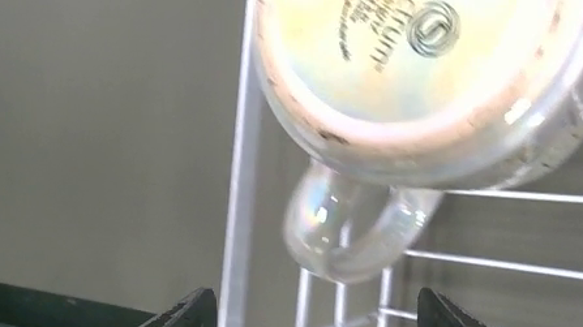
Suppose each object is pasted where the other one was. Is the handle at (x=321, y=206) now to the right or left of the cream mug at (x=431, y=44)? Format: JSON
=> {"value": "right"}
Is it wrong to say that the cream mug at (x=431, y=44) sits left of the handle at (x=321, y=206) from the camera's point of view? Format: JSON
=> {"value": "yes"}
